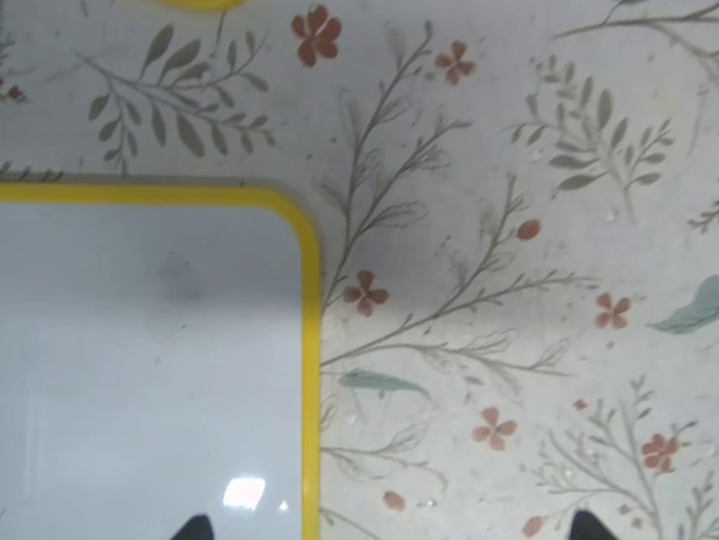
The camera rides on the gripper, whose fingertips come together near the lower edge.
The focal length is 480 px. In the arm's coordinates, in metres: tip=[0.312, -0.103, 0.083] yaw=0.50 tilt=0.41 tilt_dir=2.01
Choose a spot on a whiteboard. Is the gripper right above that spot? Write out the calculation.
Whiteboard: pixel (3, 384)
Spot straight below the gripper: (382, 412)
Gap right in the image: about -0.130 m
Gap up in the image: about 0.011 m
Image right, in the arm's axes = (cos(yaw), sin(yaw)) = (cos(0.50), sin(0.50)) = (0.878, 0.479)
Image up, in the arm's axes = (-sin(yaw), cos(yaw)) = (-0.479, 0.878)
Move = gap right * image right + gap up * image up = -0.130 * (0.878, 0.479) + 0.011 * (-0.479, 0.878) = (-0.119, -0.053) m
Target = tip + move = (0.312, -0.103) + (-0.119, -0.053) = (0.193, -0.156) m
Distance to move = sqrt((-0.119)^2 + (-0.053)^2) = 0.130 m
Lined up (within 0.02 m)? 0.130 >= 0.02, so no
